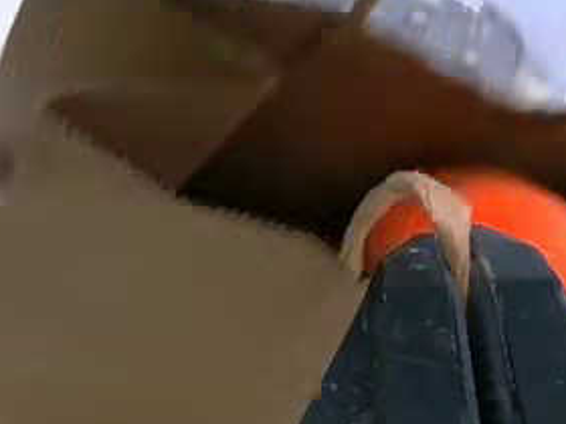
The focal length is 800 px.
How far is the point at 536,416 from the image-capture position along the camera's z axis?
62 mm

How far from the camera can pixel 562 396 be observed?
64 millimetres

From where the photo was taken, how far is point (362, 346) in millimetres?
73

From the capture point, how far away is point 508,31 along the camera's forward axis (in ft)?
2.212

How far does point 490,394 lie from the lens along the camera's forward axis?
0.218ft

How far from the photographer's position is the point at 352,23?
15.2 cm

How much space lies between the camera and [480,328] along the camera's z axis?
0.072 meters
